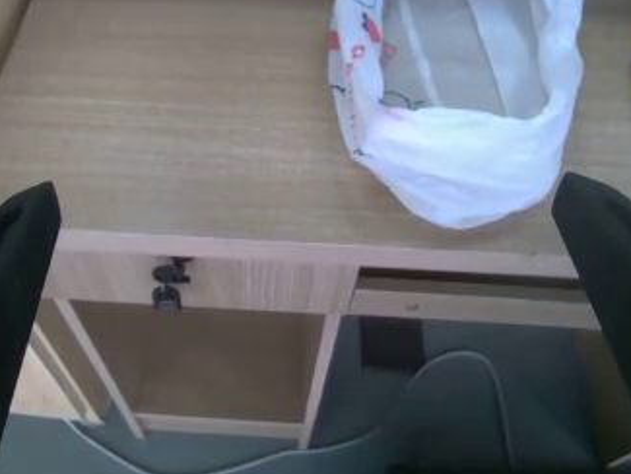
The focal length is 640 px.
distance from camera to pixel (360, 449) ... 43.1 inches
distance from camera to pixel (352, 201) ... 19.5 inches
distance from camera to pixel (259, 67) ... 22.4 inches
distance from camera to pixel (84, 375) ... 36.8 inches
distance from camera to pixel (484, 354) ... 47.7 inches
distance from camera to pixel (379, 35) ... 21.3 inches
